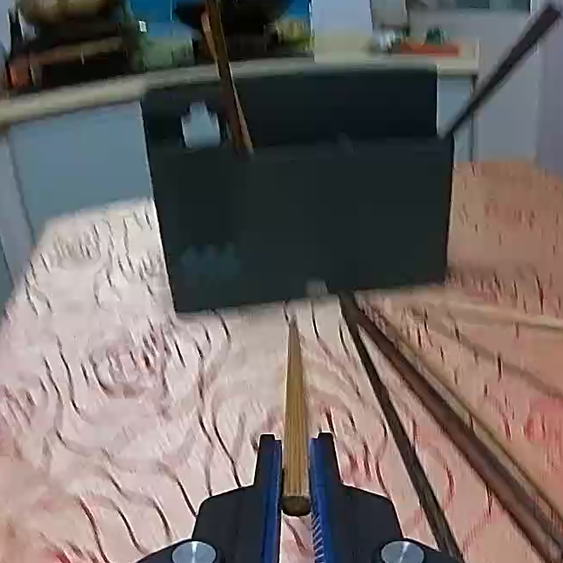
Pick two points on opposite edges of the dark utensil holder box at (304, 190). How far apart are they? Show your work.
Real size ≈ 15.8 cm
Edges: (291, 75), (317, 294)
Size in the image = √((317 - 291)² + (294 - 75)²) = 221 px
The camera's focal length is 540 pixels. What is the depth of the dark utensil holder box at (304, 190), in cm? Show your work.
Depth = focal length · real size / size in the image = 540 · 15.8 / 221 = 38.6 cm
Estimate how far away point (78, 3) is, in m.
1.080
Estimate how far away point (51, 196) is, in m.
1.149
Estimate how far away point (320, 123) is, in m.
0.367
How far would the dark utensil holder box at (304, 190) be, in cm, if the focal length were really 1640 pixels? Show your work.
Depth = focal length · real size / size in the image = 1640 · 15.8 / 221 = 117.2 cm
